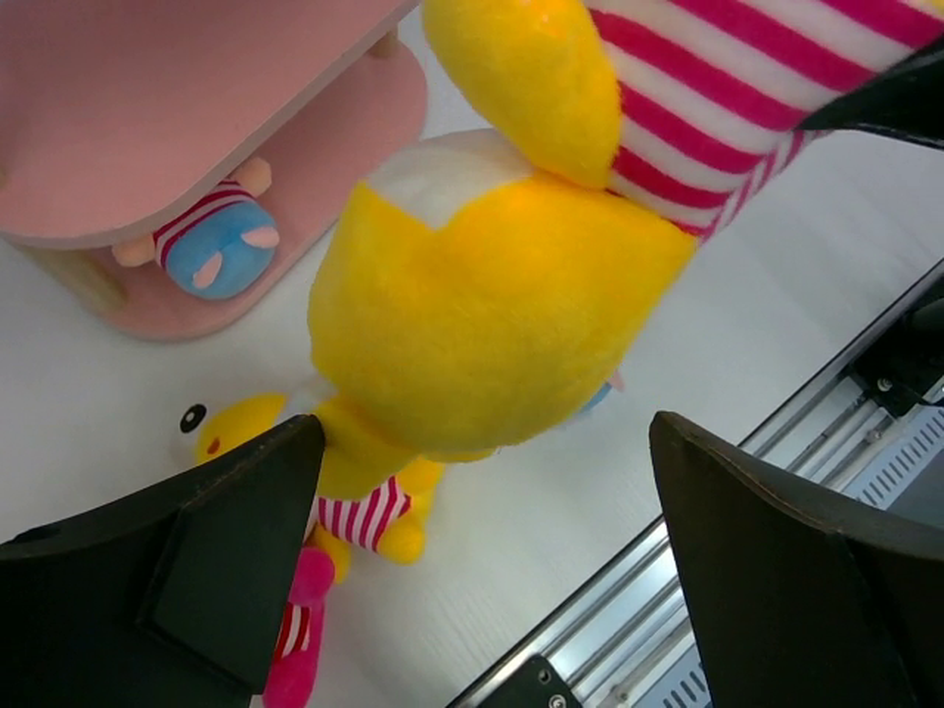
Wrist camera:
Prompt: The blue-bottomed toy at (214, 251), left or right of the fingertips, and how much? A rough figure will do.
Response: 20 centimetres to the left

Prompt: Tell me how much farther the gripper must advance to line up with the blue-bottomed toy at (214, 251). A rough figure will do.
Response: 25 centimetres

